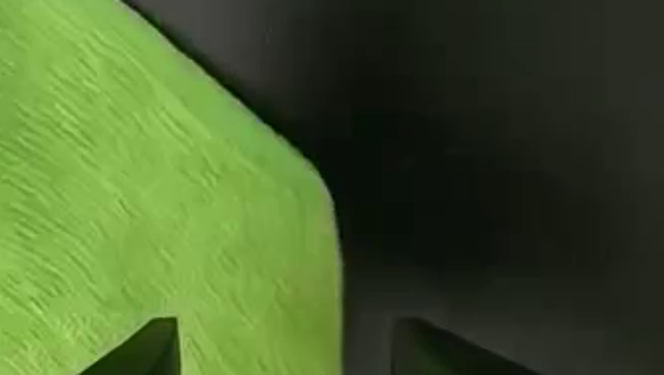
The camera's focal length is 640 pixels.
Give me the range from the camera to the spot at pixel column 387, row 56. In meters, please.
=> 0.13 m
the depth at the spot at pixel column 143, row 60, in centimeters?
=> 13 cm
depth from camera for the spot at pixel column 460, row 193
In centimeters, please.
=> 13 cm
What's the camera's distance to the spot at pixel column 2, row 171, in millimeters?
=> 123 mm
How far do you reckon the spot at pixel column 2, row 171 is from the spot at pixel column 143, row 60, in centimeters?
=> 4 cm
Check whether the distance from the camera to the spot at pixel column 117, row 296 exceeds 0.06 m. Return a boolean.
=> true
